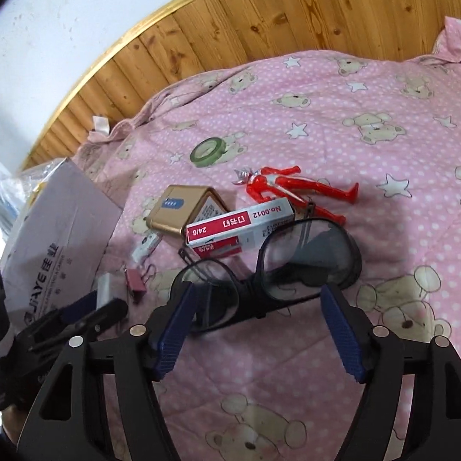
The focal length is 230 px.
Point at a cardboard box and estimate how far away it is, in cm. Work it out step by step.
Position in the image: (219, 236)
Endpoints: (189, 246), (293, 215)
Apparent size = √((293 − 189)² + (246 − 215)²) = 109 px
Actual size ≈ 7.5 cm
Depth = focal length × actual size / apparent size = 230 × 7.5 / 109 = 15.8 cm
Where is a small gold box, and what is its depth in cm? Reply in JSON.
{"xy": [182, 205], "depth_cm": 16.8}
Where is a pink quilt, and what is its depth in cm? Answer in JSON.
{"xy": [434, 141], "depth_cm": 16.1}
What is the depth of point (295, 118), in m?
0.253
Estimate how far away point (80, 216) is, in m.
0.230
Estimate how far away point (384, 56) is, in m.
0.269
